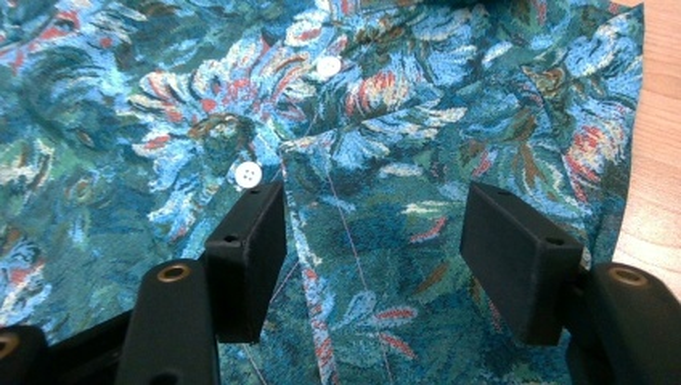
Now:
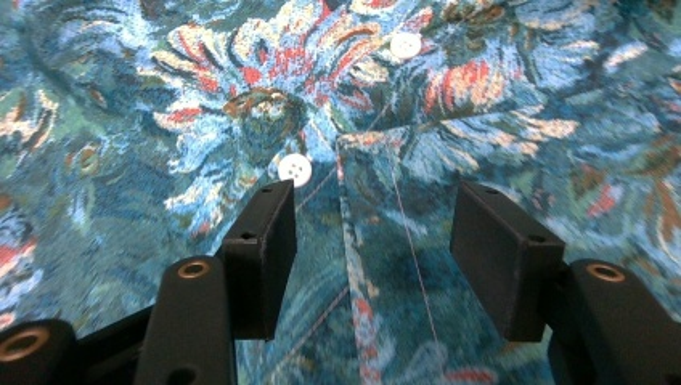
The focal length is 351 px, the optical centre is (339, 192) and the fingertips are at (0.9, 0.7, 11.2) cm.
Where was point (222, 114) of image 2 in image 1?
[187, 138]
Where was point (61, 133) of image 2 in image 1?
[59, 172]
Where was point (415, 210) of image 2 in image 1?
[345, 193]
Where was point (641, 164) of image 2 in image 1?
[510, 133]
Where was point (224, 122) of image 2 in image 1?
[189, 144]
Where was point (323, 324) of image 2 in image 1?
[281, 294]
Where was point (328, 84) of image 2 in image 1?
[271, 104]
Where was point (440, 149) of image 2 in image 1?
[360, 143]
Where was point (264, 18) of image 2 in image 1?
[216, 59]
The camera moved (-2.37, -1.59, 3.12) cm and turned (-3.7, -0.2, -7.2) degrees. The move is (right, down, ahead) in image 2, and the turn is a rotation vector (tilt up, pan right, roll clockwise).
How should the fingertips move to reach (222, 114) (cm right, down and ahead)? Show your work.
In image 1: (187, 138)
Lens distortion: small
Corrected for the turn = (187, 138) rotated by (3.7, 0.2, 7.2) degrees = (196, 96)
Parallax in x = 196 - 222 = -26 px
Pixels from centre = 196 - 339 = -143 px
Depth = (focal length * move right - pixels from centre * move ahead) / parallax = (351 * (-2.37) - (-143) * 3.12) / (-26) = (-831.87 - (-446.16)) / (-26) = -385.71 / (-26) = 14.8 cm
Right of the camera = (x - centre x) * depth / focal length = (222 - 339) * 14.8 / 351 = -4.9 cm
Down from the camera = (y - centre y) * depth / focal length = (114 - 192) * 14.8 / 351 = -3.3 cm
Offset = (right, down, depth) - fingertips = (-4.9, -3.3, 14.8) - (0.9, 0.7, 11.2) = (-5.8, -4.0, 3.6) cm
Between the fingers? no
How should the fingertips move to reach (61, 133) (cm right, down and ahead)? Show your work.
In image 1: (59, 172)
Lens distortion: small
Corrected for the turn = (59, 172) rotated by (3.7, 0.2, 7.2) degrees = (65, 114)
Parallax in y = 114 - 133 = -19 px
Pixels from centre = 114 - 192 = -78 px
Depth = (focal length * move down - pixels from centre * move ahead) / parallax = (351 * (-1.59) - (-78) * 3.12) / (-19) = (-558.09 - (-243.36)) / (-19) = -314.73 / (-19) = 16.6 cm
Right of the camera ≈ -13.3 cm
Down from the camera ≈ -2.8 cm
Offset = (right, down, depth) - fingertips = (-13.3, -2.8, 16.6) - (0.9, 0.7, 11.2) = (-14.2, -3.5, 5.4) cm
Between the fingers? no
